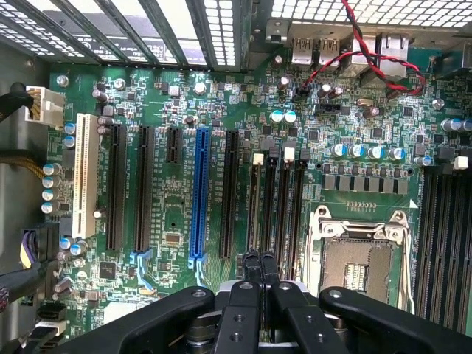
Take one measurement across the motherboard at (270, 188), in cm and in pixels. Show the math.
True size ≈ 27.2 cm
Endpoints: (46, 202), (423, 180)
Size in the image = √((423 − 46)² + (202 − 180)²) = 378 px
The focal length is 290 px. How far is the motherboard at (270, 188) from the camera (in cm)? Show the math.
Depth = focal length × true size ÷ size in the image = 290 × 27.2 ÷ 378 = 20.9 cm
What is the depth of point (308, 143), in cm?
20.8
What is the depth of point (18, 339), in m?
0.211
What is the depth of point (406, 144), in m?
0.207
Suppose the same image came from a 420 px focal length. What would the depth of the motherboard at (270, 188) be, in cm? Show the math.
Depth = focal length × true size ÷ size in the image = 420 × 27.2 ÷ 378 = 30.2 cm
